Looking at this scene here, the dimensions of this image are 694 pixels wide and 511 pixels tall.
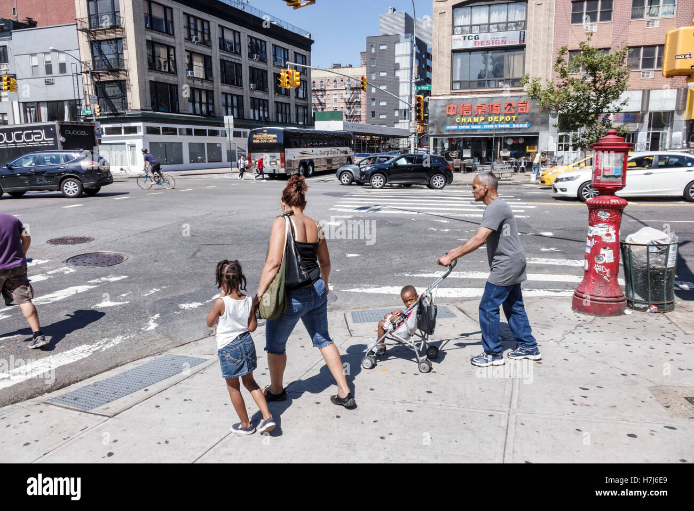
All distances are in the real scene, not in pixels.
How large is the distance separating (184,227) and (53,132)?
2049 cm

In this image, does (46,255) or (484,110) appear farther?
(484,110)

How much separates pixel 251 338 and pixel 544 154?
34552 mm

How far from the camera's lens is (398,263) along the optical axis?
9445 millimetres

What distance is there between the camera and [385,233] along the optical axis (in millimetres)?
12172

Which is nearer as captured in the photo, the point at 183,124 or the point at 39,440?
the point at 39,440

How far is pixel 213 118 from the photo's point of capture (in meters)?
50.7

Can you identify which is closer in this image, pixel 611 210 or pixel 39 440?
pixel 39 440

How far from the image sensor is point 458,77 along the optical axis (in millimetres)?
36781

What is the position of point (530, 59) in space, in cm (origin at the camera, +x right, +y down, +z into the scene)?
(1262, -1347, 3484)

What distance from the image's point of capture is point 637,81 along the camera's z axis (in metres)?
32.7

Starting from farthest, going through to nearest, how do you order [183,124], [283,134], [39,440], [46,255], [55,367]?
[183,124], [283,134], [46,255], [55,367], [39,440]

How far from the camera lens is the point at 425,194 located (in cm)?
2177

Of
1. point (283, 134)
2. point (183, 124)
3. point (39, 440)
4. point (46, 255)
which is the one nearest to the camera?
point (39, 440)

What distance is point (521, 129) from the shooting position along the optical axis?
117 feet

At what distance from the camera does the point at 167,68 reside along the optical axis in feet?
148

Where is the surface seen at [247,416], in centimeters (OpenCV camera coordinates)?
(-76, 122, 386)

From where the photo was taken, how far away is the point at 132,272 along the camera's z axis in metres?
8.81

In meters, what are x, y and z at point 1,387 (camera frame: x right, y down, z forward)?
(-3.21, 1.23, 4.71)

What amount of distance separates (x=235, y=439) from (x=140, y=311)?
3843 millimetres

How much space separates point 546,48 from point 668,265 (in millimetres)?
33082

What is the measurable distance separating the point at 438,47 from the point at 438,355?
35921 millimetres

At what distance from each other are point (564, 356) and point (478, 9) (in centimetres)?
3614
